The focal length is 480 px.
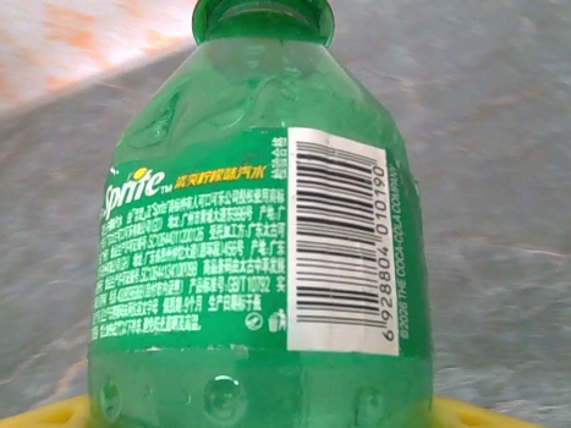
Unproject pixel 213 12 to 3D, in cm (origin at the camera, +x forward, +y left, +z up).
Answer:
(10.3, 1.5, 4.3)

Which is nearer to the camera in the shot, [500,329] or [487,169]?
[500,329]

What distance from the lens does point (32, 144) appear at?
0.457 m

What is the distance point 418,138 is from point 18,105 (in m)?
0.453

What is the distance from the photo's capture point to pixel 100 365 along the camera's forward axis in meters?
0.071

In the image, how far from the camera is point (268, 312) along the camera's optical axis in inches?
2.47

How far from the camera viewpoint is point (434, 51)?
28.6 centimetres

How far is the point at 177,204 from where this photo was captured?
0.070 meters

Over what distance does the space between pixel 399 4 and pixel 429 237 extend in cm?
16.9

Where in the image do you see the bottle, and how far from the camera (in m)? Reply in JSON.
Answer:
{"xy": [262, 254], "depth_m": 0.066}

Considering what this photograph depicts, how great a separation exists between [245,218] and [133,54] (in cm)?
45.2

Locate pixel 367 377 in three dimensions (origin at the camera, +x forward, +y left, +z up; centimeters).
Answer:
(6.5, -1.1, -2.3)

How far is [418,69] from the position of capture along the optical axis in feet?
0.934

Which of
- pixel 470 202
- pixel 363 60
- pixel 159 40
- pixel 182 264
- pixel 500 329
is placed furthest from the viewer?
pixel 159 40

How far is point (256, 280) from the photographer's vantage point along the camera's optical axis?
0.064 m

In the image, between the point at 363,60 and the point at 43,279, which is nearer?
the point at 363,60

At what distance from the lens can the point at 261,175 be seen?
0.070m
